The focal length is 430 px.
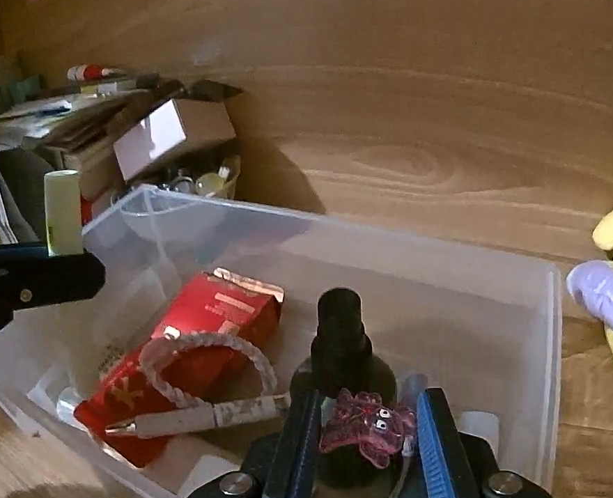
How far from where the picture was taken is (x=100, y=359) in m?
0.24

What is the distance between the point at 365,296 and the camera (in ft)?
0.79

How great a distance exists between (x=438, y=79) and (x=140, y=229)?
8.88 inches

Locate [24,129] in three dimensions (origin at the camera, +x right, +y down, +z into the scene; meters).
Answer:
(-0.219, -0.097, 0.271)

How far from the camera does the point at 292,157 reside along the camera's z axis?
1.156ft

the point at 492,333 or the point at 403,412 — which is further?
the point at 492,333

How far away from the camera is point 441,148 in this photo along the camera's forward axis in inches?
11.76

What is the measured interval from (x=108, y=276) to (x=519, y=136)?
29.1 centimetres

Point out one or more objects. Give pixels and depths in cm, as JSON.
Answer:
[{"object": "pink charm", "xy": [367, 428], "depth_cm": 11.6}, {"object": "dark bottle", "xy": [345, 343], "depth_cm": 13.9}]

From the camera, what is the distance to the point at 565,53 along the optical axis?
0.733 feet

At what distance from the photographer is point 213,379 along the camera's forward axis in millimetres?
210

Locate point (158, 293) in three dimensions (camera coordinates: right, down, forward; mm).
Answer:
(-106, 29, 293)

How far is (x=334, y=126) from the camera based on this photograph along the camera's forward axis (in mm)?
324

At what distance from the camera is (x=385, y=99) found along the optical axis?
297mm

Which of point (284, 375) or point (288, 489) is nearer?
point (288, 489)

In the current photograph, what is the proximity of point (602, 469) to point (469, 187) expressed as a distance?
0.22 m

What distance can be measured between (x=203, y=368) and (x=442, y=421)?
0.492 feet
